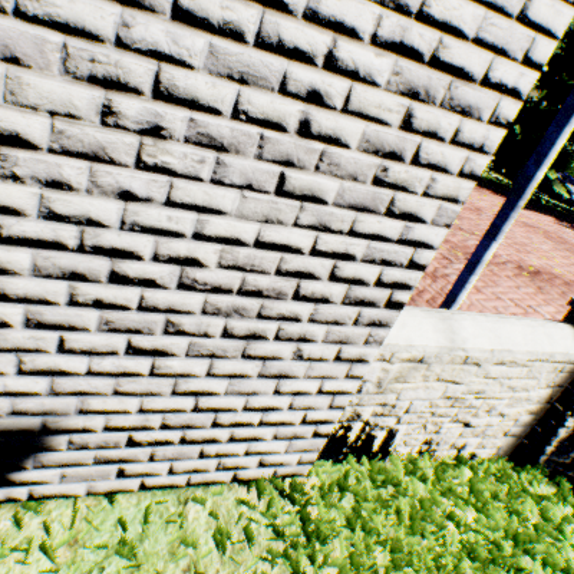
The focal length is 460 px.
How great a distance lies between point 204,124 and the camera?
4.60 feet

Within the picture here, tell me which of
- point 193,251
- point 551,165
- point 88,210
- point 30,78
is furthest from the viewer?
point 551,165

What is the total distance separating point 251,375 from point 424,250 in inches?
38.6

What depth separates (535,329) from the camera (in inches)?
130

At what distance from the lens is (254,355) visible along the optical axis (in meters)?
2.15

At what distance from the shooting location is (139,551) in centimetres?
238

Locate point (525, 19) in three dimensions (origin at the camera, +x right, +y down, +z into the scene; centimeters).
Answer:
(84, -95, 158)

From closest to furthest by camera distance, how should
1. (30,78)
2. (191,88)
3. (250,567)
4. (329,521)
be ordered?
(30,78) → (191,88) → (250,567) → (329,521)

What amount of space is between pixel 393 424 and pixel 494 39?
93.2 inches

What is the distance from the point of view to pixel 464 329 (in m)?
2.95

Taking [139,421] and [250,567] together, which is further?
[250,567]

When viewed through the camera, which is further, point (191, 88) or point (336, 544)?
point (336, 544)

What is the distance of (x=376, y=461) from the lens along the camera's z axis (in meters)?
3.29

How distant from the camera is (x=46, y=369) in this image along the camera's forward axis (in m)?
1.79

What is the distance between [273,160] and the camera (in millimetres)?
1569

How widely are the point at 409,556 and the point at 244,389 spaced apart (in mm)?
1540

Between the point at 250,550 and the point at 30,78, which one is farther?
the point at 250,550

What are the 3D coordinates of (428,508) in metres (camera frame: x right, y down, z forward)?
(0.89, 1.39, 3.28)

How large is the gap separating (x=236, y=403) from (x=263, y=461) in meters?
0.56

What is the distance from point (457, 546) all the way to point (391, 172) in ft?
8.49

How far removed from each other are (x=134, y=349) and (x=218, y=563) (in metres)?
1.31

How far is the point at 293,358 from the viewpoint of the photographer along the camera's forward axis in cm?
226

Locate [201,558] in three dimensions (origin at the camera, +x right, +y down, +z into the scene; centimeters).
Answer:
(-44, 133, 248)
